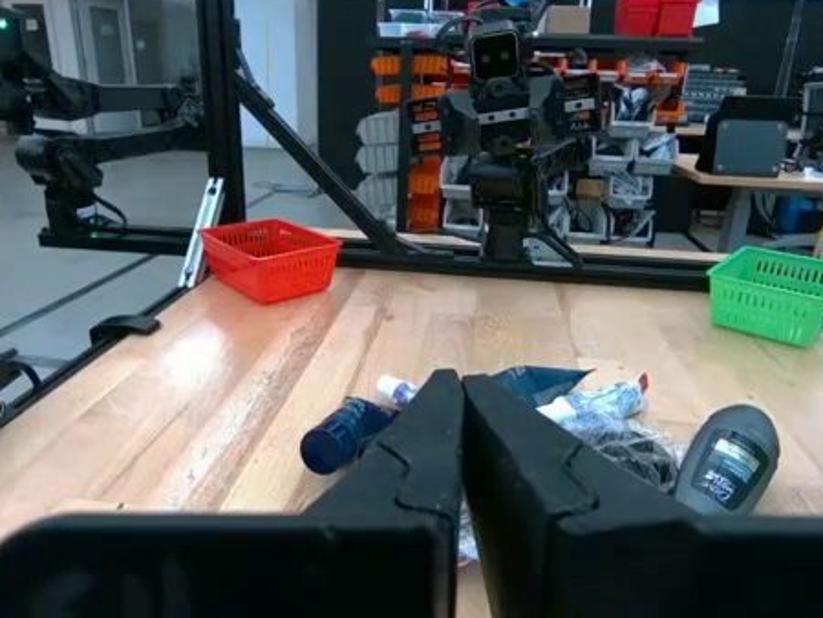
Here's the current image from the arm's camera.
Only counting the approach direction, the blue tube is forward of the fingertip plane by 8 inches.
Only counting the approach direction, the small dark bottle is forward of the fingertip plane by 8 inches.
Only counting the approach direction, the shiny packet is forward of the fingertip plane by 11 inches.
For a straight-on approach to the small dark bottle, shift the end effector 7 inches to the right and 6 inches down.
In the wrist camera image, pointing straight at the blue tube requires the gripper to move down.
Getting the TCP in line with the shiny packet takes 5 inches to the right and 7 inches down.
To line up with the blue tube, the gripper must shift left.
